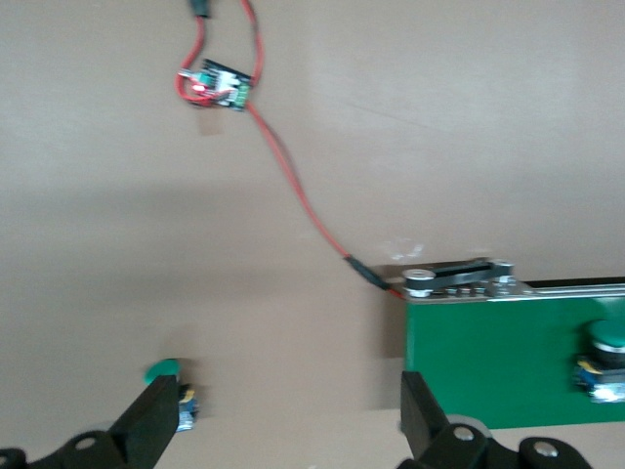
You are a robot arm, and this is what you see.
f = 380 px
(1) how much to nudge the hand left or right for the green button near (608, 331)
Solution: 30.9 cm right, approximately.
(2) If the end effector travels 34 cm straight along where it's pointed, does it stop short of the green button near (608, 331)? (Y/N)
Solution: N
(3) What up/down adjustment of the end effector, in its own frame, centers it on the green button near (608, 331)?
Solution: You'd move 5.1 cm down.
